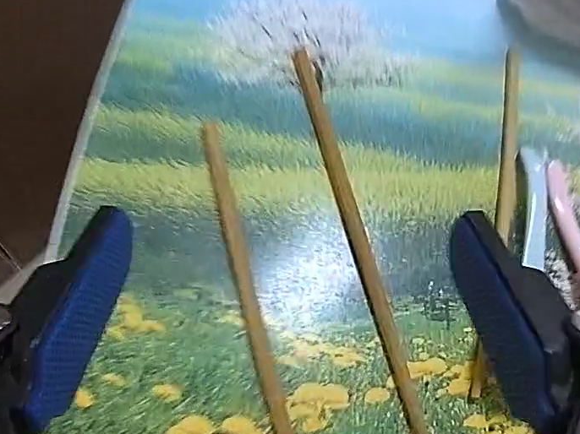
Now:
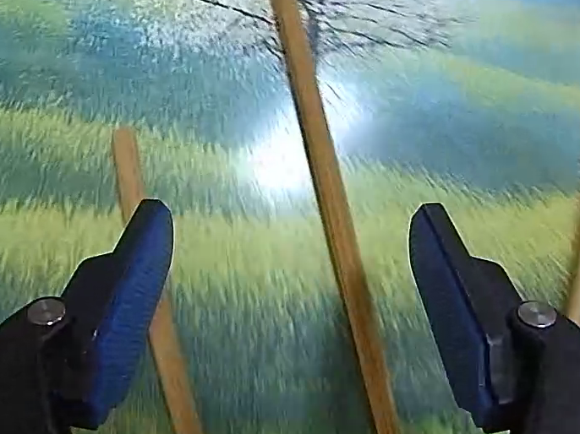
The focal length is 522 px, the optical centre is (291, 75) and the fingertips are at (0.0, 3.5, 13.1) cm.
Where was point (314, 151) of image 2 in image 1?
[322, 141]
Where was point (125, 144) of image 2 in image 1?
[211, 130]
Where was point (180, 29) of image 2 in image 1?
[239, 73]
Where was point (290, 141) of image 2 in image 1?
[308, 133]
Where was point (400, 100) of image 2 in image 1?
[373, 112]
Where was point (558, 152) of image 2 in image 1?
[481, 143]
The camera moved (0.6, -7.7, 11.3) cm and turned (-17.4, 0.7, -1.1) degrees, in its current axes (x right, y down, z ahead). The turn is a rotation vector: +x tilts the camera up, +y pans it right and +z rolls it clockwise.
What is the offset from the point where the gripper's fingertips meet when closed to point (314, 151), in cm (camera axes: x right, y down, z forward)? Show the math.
In image 1: (322, 141)
Lens distortion: small
With the camera's turn undone = (322, 141) rotated by (17.4, -0.7, 1.1) degrees = (316, -18)
Shift in y = -18 - 151 = -169 px
Pixels from centre = -18 - 75 = -93 px
Depth = (focal length × move down - pixels from centre × move ahead) / shift = (522 × (-7.7) - (-93) × 11.3) / (-169) = (-4019.4 - (-1050.9)) / (-169) = -2968.5 / (-169) = 17.6 cm
Right of the camera = (x - centre x) × depth / focal length = (314 - 291) × 17.6 / 522 = 0.8 cm
Down from the camera = (y - centre y) × depth / focal length = (151 - 75) × 17.6 / 522 = 2.6 cm
Offset = (right, down, depth) - fingertips = (0.8, 2.6, 17.6) - (0.0, 3.5, 13.1) = (0.8, -0.9, 4.5) cm
Between the fingers? no
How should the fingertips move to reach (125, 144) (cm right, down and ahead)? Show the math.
In image 1: (211, 130)
Lens distortion: small
With the camera's turn undone = (211, 130) rotated by (17.4, -0.7, 1.1) degrees = (204, -32)
Shift in y = -32 - 144 = -176 px
Pixels from centre = -32 - 75 = -107 px
Depth = (focal length × move down - pixels from centre × move ahead) / shift = (522 × (-7.7) - (-107) × 11.3) / (-176) = (-4019.4 - (-1209.1)) / (-176) = -2810.3 / (-176) = 16.0 cm
Right of the camera ≈ -5.3 cm
Down from the camera ≈ 2.2 cm
Offset = (right, down, depth) - fingertips = (-5.3, 2.2, 16.0) - (0.0, 3.5, 13.1) = (-5.3, -1.3, 2.9) cm
Between the fingers? no
